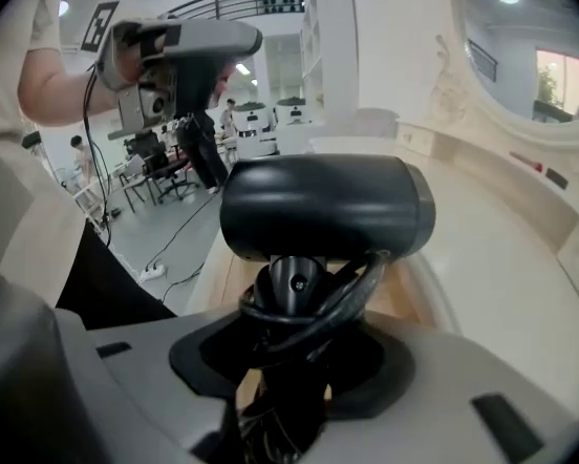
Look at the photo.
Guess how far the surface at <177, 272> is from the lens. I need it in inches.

Its depth is about 43 inches.

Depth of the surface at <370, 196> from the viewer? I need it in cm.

The surface at <370, 196> sits about 8 centimetres away.

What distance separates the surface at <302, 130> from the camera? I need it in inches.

Around 38 inches.

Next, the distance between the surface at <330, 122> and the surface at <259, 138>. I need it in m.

The distance is about 1.44 metres.

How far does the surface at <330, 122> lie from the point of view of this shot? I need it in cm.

It's 92 centimetres away.

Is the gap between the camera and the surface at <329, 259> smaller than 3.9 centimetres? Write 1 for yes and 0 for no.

0

